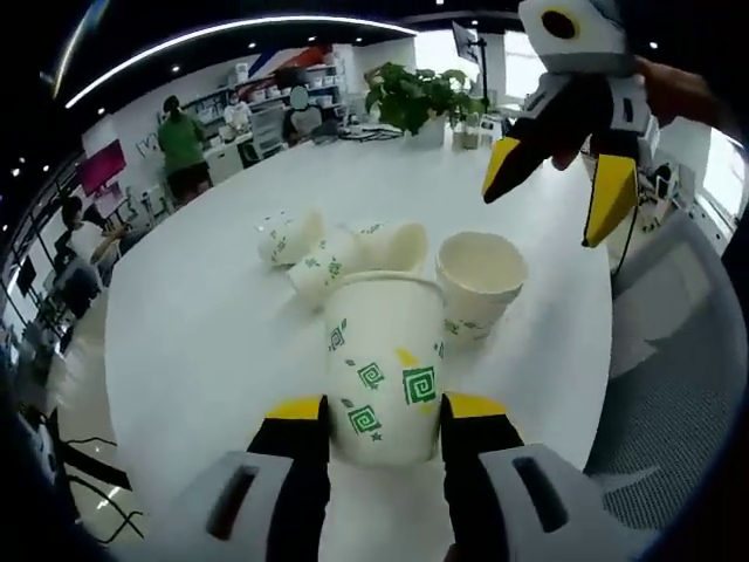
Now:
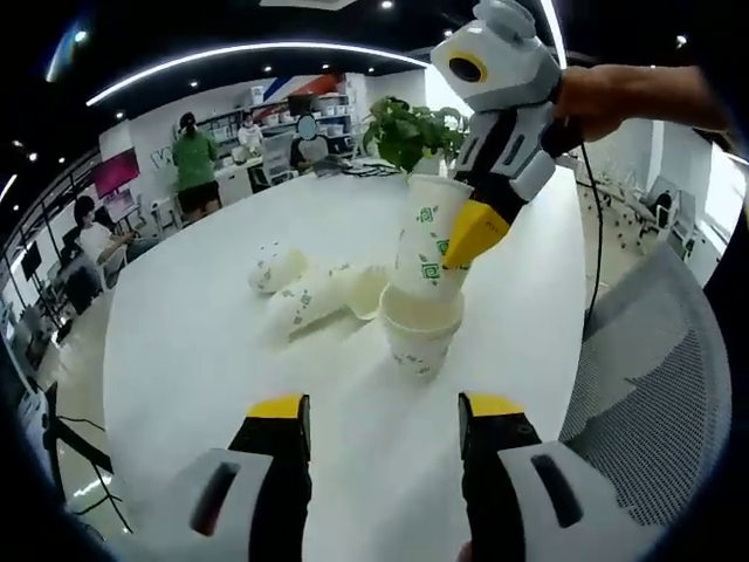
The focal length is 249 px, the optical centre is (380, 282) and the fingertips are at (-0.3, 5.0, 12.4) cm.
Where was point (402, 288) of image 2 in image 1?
[466, 247]
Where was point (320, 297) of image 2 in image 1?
[351, 263]
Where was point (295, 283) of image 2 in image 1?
[319, 251]
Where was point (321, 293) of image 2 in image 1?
[351, 259]
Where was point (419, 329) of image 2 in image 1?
[486, 292]
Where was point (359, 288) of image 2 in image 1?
[395, 250]
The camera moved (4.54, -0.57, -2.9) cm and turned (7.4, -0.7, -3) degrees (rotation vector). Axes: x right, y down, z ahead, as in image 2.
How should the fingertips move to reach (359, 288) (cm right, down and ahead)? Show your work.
Same point in image 1: (395, 250)
Lens distortion: small
With the camera's turn undone = (395, 250) rotated by (-7.4, 0.7, 3) degrees = (399, 283)
Shift in x = 399 - 359 = 40 px
Pixels from centre = 399 - 380 = 19 px
Depth = (focal length * move right - pixels from centre * move ahead) / shift = (249 * 4.54 - 19 * (-2.9)) / 40 = (1130.46 - (-55.1)) / 40 = 1185.56 / 40 = 29.6 cm
Right of the camera = (x - centre x) * depth / focal length = (359 - 380) * 29.6 / 249 = -2.5 cm
Down from the camera = (y - centre y) * depth / focal length = (288 - 282) * 29.6 / 249 = 0.7 cm
Offset = (right, down, depth) - fingertips = (-2.5, 0.7, 29.6) - (-0.3, 5.0, 12.4) = (-2.2, -4.3, 17.2) cm
Between the fingers? no
